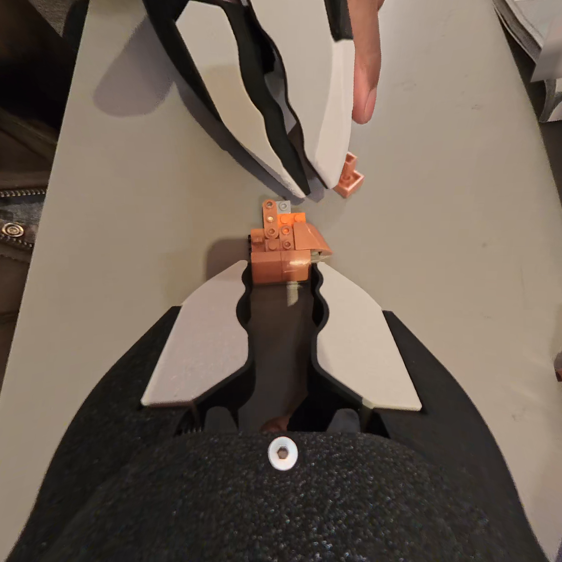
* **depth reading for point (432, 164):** 162 mm.
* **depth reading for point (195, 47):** 111 mm.
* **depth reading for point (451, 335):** 143 mm.
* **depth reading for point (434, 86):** 172 mm.
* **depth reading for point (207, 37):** 106 mm.
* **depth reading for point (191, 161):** 160 mm.
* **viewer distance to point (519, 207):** 157 mm.
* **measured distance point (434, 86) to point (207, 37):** 157 mm.
